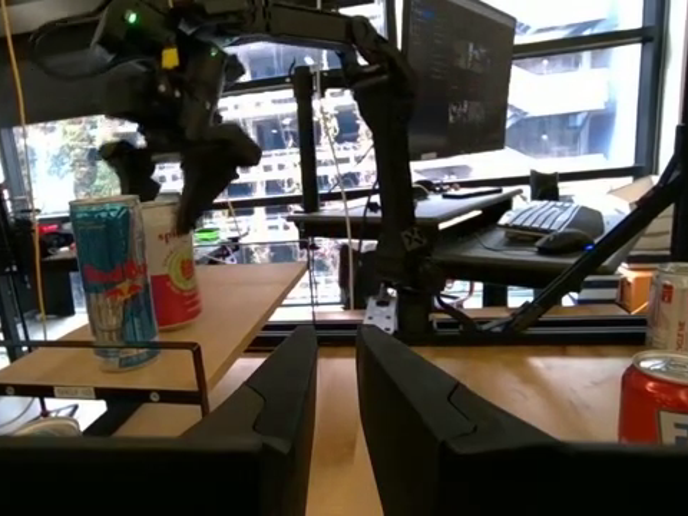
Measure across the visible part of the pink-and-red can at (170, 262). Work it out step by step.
True size: about 12.0 cm
Opposite edges: (162, 199), (179, 325)
Size in the image = sqrt((179 - 162)^2 + (325 - 199)^2) = 127 px
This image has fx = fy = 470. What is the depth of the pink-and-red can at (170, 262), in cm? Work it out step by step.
Distance from the camera = focal length * true size / size in the image = 470 * 12.0 / 127 = 44.4 cm
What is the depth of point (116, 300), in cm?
35.4
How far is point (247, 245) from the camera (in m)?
3.214
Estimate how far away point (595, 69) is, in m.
2.968
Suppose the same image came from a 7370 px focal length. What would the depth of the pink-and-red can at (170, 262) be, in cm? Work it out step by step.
Distance from the camera = focal length * true size / size in the image = 7370 * 12.0 / 127 = 696.4 cm
